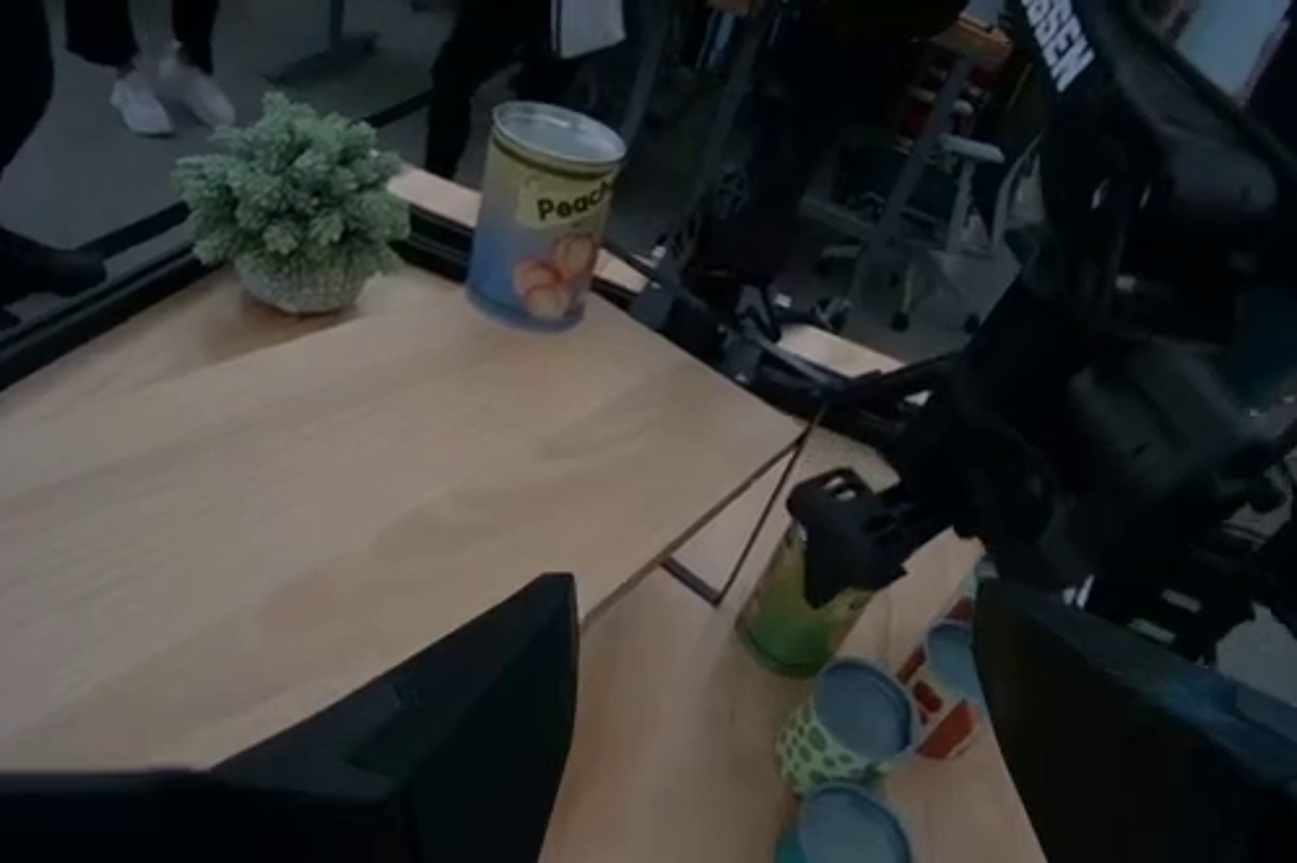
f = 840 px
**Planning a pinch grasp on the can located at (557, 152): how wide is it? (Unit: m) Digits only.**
0.061

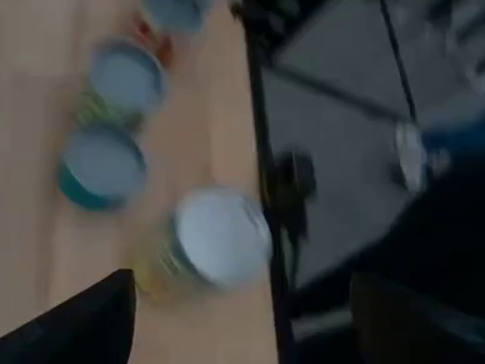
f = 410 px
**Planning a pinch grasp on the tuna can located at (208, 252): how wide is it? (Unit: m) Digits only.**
0.060

